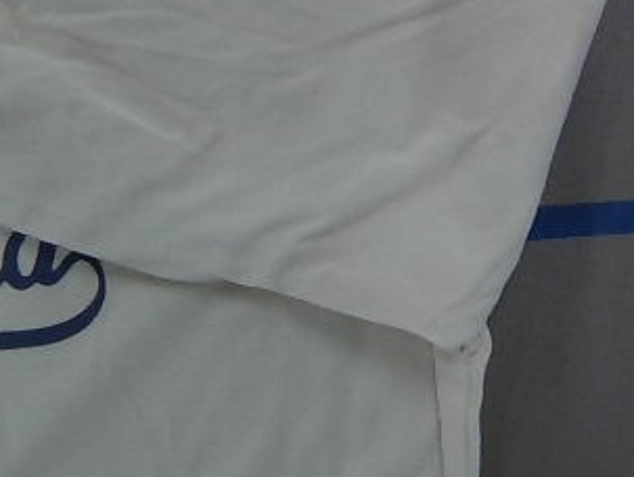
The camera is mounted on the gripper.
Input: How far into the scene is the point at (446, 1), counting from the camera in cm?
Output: 27.4 centimeters.
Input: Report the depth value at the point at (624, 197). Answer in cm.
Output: 27.8 centimeters.
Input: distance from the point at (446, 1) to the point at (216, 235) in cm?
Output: 9.5 centimeters.
